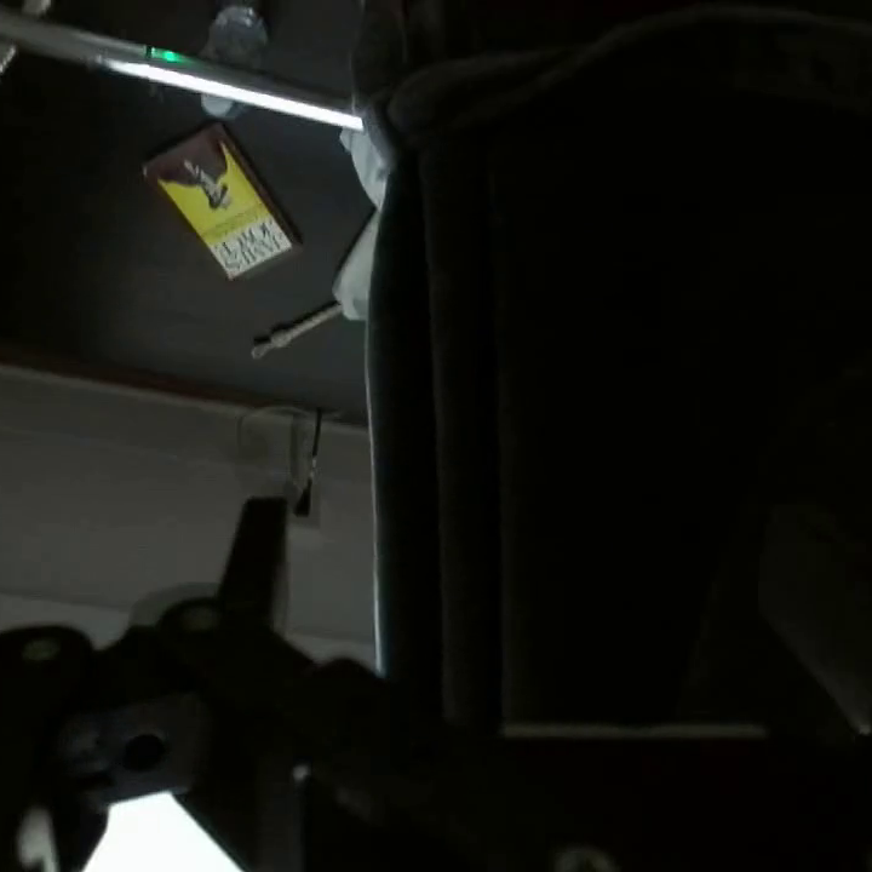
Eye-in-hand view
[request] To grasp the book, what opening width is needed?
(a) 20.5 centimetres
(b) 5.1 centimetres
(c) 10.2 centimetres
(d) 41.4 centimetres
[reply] c
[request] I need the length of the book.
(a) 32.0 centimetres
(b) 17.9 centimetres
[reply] b
